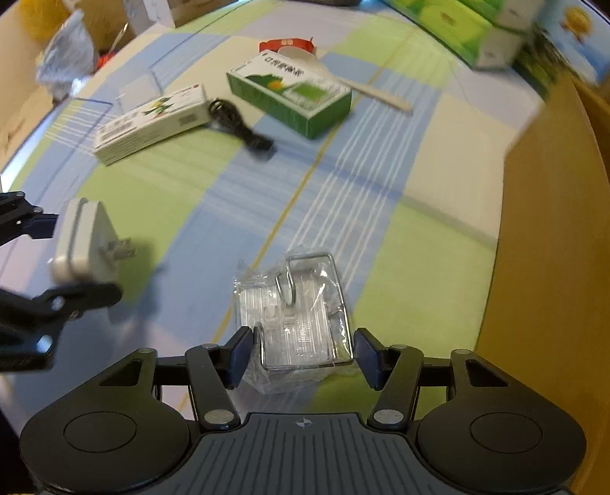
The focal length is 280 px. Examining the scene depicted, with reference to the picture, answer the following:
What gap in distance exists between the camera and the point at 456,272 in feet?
0.654

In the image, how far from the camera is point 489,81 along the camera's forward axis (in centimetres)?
29.0

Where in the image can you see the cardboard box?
(555, 249)

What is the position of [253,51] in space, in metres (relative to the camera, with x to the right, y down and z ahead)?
(-0.063, -0.247, 0.300)

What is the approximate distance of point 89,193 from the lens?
0.756 feet

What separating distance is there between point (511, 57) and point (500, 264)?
34.7 cm

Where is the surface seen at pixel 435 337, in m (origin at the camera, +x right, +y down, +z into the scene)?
(0.091, 0.062, 0.182)

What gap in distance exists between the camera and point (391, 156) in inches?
9.32

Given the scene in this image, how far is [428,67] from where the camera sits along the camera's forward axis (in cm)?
29.1

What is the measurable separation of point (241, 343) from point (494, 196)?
245mm

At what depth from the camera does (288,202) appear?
22.1 centimetres

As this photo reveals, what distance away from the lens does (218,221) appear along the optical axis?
0.216m

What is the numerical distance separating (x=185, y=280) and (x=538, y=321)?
0.749 feet

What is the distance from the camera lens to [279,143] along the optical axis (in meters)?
0.243

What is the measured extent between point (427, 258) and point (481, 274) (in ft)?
0.164

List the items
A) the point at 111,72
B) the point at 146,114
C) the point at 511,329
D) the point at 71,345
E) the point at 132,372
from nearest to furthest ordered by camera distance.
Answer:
the point at 132,372
the point at 511,329
the point at 71,345
the point at 146,114
the point at 111,72

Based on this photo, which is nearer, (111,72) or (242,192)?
(242,192)

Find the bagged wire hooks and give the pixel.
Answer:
[294, 318]

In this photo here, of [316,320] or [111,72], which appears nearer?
[316,320]
